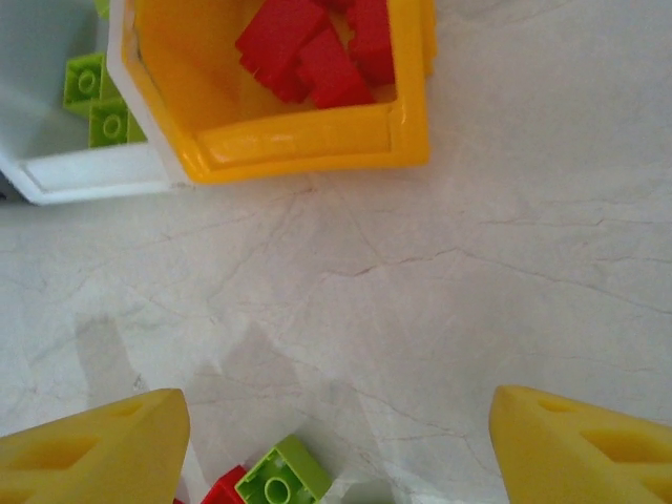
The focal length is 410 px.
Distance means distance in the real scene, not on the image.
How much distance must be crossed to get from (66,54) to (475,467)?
13.32 inches

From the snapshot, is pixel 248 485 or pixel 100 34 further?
pixel 100 34

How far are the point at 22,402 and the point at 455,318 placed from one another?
0.970ft

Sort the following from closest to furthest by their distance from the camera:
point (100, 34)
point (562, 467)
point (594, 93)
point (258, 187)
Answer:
point (562, 467)
point (594, 93)
point (258, 187)
point (100, 34)

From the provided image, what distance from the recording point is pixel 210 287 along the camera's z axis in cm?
24.0

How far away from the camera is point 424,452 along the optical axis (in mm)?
192

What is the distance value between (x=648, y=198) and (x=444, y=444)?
13.9 centimetres

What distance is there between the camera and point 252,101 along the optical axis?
23.6 cm

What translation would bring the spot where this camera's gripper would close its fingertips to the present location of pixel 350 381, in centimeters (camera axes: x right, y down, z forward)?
(0.8, 2.9, 11.5)

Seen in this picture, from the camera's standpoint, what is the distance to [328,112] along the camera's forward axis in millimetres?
173

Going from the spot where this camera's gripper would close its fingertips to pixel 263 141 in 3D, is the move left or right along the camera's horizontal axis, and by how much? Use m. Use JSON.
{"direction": "left", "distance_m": 0.032}

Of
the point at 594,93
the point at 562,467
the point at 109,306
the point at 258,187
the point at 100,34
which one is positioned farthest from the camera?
the point at 100,34

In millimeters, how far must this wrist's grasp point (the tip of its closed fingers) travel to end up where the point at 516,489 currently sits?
39

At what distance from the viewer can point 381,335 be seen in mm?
204

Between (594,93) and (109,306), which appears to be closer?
(594,93)

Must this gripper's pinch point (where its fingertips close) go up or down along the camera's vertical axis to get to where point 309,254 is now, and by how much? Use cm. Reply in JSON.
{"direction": "up", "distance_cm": 3.4}

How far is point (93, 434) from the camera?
0.070 metres

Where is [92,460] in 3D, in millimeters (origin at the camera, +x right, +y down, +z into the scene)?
(-36, 31, 62)

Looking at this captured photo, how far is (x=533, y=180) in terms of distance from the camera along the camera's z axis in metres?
0.187

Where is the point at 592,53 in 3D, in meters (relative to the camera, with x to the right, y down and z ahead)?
(0.118, -0.090, 0.184)

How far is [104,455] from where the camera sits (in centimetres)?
6.3

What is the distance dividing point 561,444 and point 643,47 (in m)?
0.191

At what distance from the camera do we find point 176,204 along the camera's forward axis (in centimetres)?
25.4

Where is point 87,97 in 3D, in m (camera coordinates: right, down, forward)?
(-0.156, -0.100, 0.262)

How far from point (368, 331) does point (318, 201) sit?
7.3 cm

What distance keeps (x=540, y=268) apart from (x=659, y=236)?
0.154 ft

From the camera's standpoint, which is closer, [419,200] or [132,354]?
[419,200]
